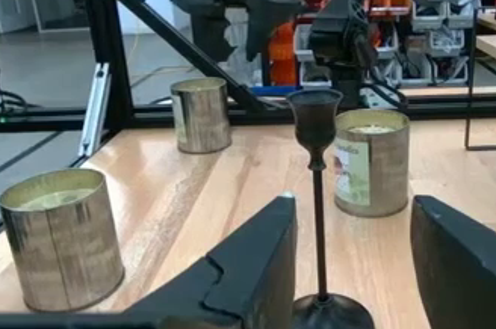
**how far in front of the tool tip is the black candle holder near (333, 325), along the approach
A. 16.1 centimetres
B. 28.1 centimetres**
A. 16.1 centimetres

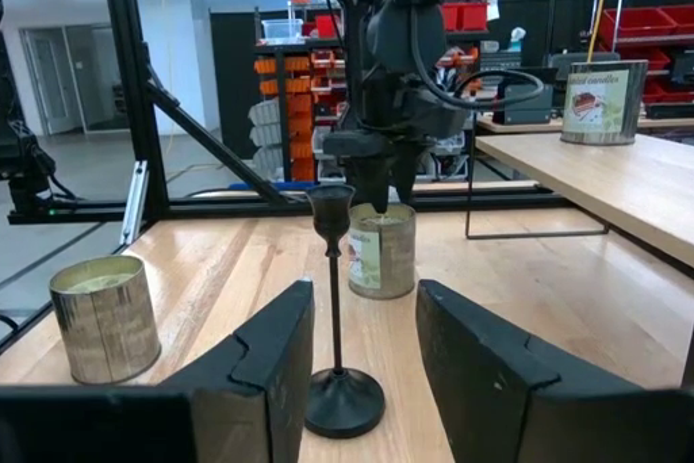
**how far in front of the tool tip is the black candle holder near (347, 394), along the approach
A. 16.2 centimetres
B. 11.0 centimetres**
A. 16.2 centimetres

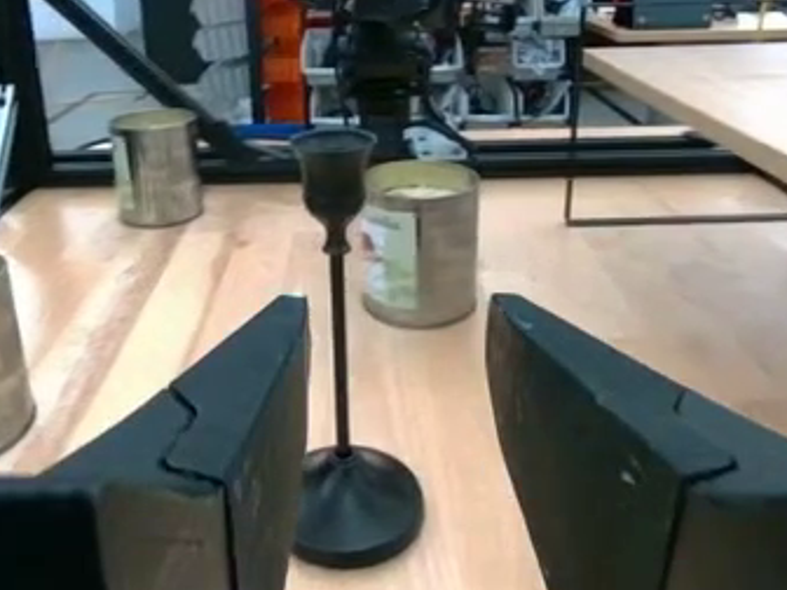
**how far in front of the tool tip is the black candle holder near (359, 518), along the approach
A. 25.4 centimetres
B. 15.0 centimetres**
B. 15.0 centimetres

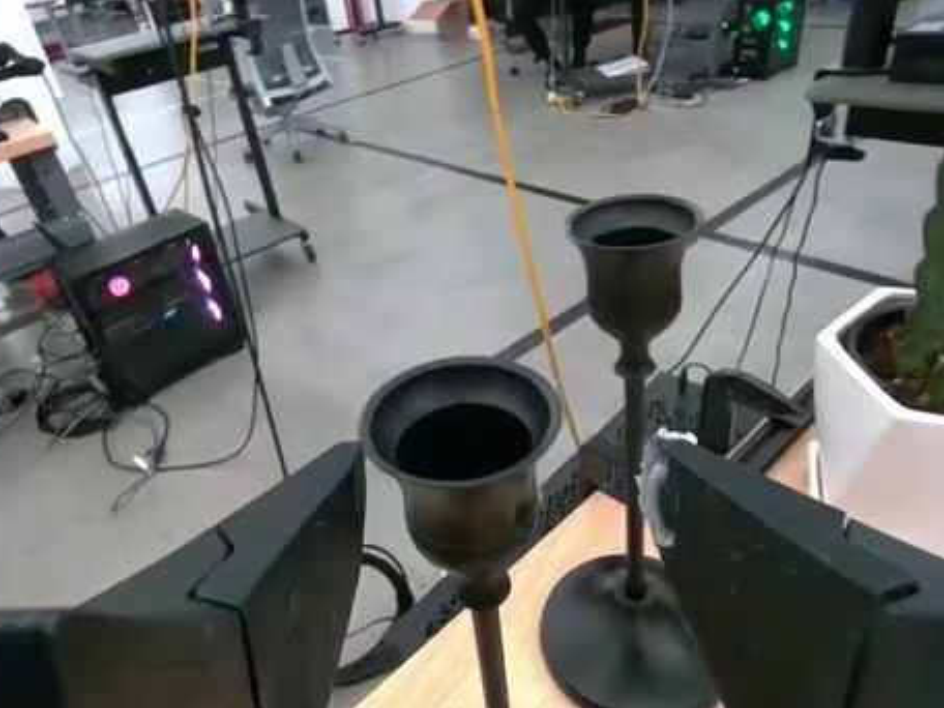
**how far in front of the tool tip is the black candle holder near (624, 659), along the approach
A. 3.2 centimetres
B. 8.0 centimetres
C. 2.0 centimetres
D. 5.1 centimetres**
B. 8.0 centimetres

